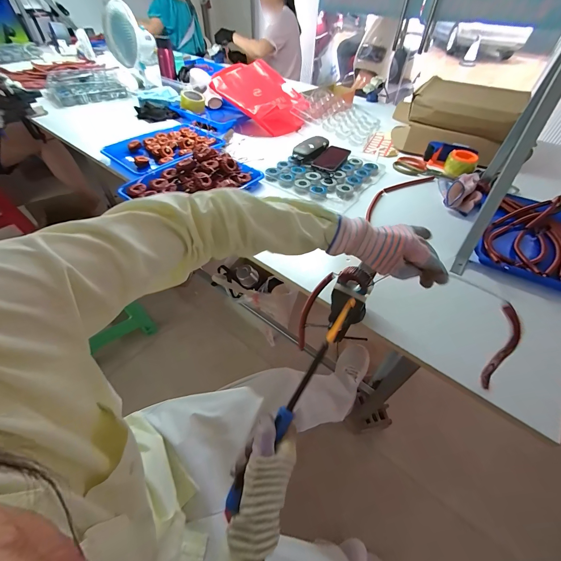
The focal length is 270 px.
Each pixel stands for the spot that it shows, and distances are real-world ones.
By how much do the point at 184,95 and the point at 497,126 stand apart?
3.655 feet

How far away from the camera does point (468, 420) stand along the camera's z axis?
0.947m

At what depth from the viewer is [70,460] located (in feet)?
0.662

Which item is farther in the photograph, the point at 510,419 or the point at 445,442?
the point at 445,442

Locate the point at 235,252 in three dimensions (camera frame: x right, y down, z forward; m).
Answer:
(-0.059, -0.036, 0.349)

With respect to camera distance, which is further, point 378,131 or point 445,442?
point 378,131

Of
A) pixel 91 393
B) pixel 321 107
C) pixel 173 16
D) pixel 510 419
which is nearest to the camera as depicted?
pixel 91 393

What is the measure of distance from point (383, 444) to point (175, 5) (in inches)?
116.99

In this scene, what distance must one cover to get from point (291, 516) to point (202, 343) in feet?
2.446

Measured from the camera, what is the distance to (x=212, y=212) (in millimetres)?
306

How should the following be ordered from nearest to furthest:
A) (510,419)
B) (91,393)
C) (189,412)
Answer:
1. (91,393)
2. (510,419)
3. (189,412)

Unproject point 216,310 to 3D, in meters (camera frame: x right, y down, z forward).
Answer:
(-0.313, 0.145, 1.308)

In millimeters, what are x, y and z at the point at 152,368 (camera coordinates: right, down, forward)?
(-572, 394, 1201)

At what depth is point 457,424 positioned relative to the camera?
95.3cm

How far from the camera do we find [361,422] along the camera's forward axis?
978mm

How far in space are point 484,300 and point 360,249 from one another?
35.9 cm

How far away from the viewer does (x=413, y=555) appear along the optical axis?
30.15 inches

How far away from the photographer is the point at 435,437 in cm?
97.8

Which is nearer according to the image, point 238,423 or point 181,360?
point 238,423

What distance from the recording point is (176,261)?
310 mm

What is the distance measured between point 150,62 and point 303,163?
1019mm

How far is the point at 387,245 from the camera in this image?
35.0cm

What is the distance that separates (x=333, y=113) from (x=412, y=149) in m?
0.344
